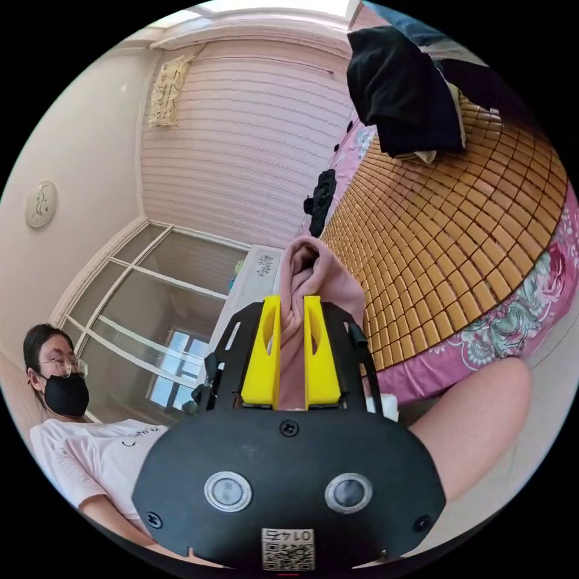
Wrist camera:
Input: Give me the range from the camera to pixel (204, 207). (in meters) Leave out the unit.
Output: 1.79
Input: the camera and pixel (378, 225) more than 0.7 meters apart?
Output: Nope
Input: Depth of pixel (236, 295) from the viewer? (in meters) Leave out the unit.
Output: 1.56
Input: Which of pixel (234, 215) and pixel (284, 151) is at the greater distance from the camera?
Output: pixel (234, 215)
